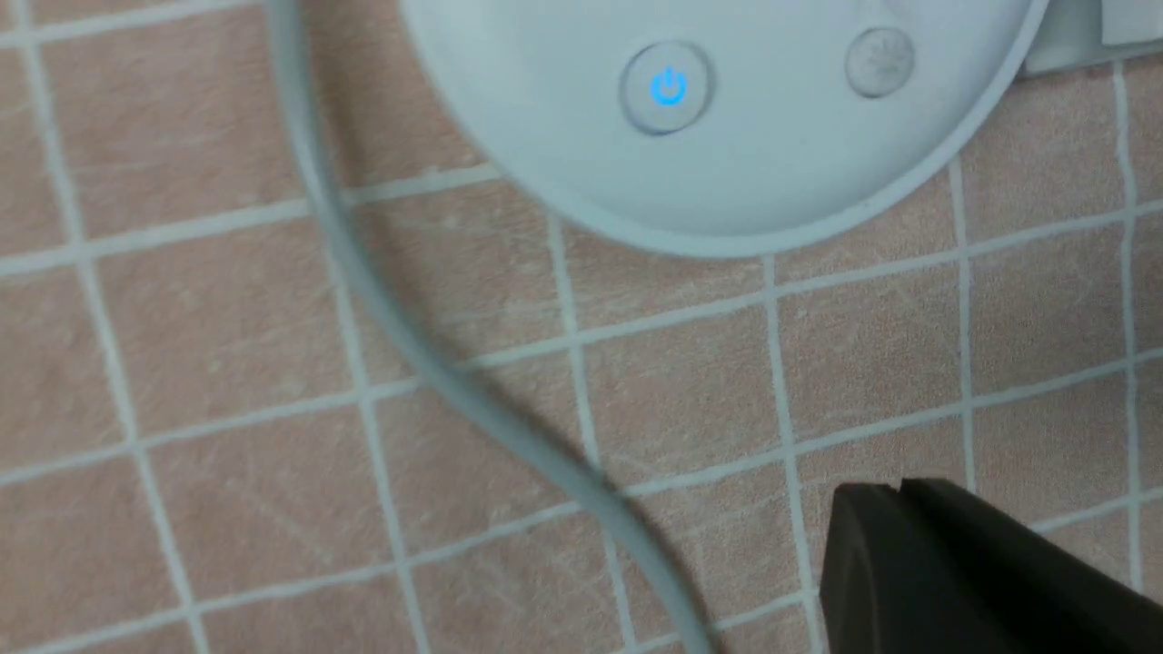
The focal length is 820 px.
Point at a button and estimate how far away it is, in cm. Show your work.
Location: (668, 71)
Edge pixels: (621, 96), (711, 78)
Span in the image = sqrt((711 - 621)^2 + (96 - 78)^2) = 92 px
Physical span: about 1.9 cm
Distance = focal length * physical span / span in the image = 820 * 1.9 / 92 = 16.9 cm
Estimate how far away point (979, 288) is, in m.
0.221
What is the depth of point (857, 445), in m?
0.224
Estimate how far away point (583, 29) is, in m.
0.158
